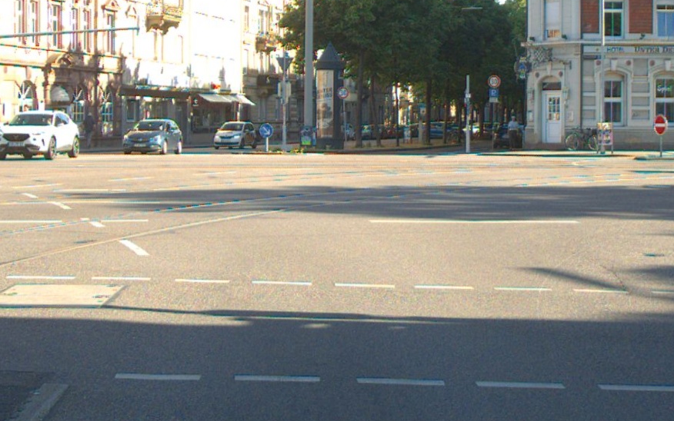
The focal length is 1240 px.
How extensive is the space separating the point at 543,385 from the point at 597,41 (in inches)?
2050

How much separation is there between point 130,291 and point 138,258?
2.29 metres

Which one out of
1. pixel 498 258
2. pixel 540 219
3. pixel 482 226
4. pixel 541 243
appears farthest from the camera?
pixel 540 219

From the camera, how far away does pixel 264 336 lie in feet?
27.3

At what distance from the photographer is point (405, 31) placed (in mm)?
68395

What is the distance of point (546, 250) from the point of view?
13712 millimetres

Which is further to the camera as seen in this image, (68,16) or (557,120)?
(68,16)

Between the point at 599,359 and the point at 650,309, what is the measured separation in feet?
7.13

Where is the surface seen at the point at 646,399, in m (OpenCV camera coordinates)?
(1.68, 0.98, 6.89)

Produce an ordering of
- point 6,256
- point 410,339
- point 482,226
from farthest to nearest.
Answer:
1. point 482,226
2. point 6,256
3. point 410,339

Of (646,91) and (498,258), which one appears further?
(646,91)

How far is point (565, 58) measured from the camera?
58058 mm

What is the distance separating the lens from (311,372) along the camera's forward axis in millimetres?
7287

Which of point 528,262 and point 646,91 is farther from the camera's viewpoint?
point 646,91

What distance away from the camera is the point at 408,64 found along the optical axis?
79406 millimetres

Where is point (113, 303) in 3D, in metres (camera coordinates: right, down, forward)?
(-1.71, 0.67, 9.51)

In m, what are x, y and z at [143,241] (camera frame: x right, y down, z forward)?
(-2.14, 0.33, 13.75)

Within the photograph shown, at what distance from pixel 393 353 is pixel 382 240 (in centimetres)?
664

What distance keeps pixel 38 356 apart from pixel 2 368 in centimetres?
34

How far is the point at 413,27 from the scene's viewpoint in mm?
68505

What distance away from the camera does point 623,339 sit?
28.4 feet

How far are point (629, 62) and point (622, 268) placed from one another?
4720cm

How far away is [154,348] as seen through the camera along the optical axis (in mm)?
7857
